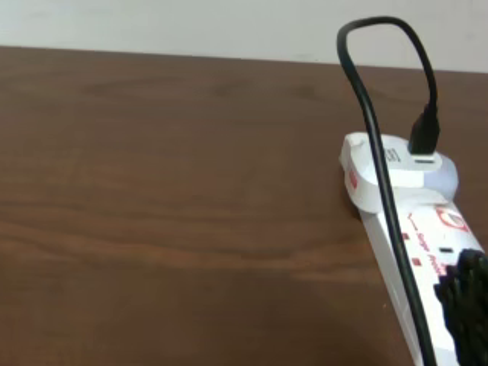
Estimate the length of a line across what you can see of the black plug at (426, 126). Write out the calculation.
Actual size ≈ 3.4 cm
Edge pixels: (419, 155), (432, 106)
Size in pixels = √((432 - 419)² + (155 - 106)²) = 51 px
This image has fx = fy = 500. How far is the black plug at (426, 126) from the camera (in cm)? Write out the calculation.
Distance from the camera = focal length × actual size / size in pixels = 500 × 3.4 / 51 = 33.3 cm
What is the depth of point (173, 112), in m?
0.490
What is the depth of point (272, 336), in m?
0.275
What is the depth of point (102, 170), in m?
0.404
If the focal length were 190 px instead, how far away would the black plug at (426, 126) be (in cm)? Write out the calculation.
Distance from the camera = focal length × actual size / size in pixels = 190 × 3.4 / 51 = 12.7 cm
